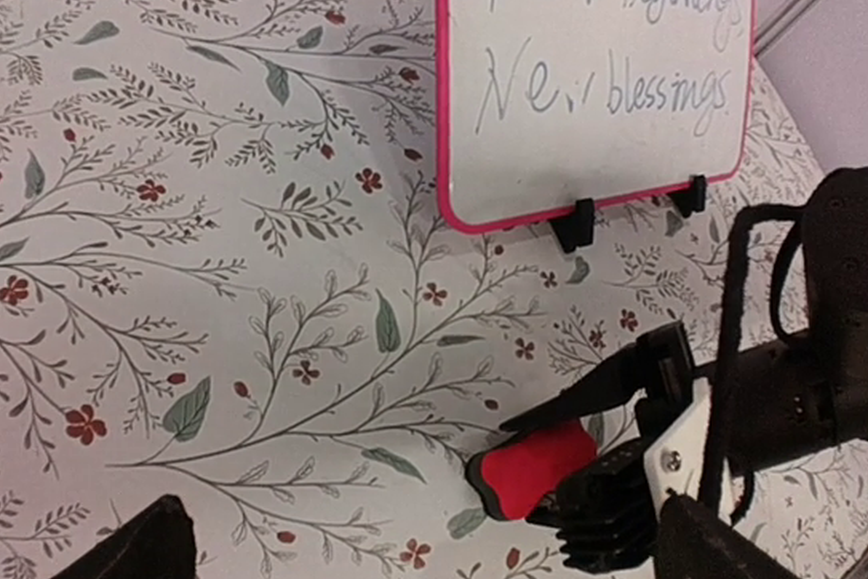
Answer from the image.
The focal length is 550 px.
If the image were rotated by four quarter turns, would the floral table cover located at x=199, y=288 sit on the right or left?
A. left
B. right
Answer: A. left
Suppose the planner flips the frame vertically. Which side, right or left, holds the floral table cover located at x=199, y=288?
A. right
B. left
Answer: B. left
